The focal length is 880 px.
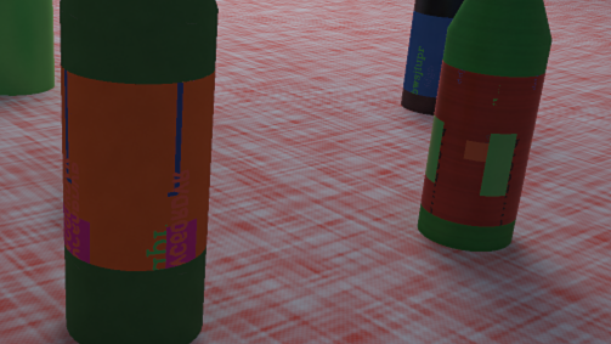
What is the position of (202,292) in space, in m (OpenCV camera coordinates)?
(-0.044, 0.051, 0.369)

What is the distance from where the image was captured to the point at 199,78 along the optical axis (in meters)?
0.327

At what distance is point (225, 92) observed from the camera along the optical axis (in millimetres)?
748

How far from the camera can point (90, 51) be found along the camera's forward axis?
1.020ft

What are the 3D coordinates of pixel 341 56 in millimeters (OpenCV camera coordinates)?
(37, -118, 916)

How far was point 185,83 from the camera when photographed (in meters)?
0.321

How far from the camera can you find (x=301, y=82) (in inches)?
31.63

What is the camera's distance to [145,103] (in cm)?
31.6

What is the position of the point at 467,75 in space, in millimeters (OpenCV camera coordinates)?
(82, -48, 457)

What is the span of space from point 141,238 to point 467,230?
0.687 feet

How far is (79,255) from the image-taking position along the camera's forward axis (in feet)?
1.124

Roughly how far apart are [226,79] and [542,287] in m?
0.415

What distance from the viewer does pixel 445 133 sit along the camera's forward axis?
0.473 meters

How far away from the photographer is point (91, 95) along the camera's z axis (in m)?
0.316

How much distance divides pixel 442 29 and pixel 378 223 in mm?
254
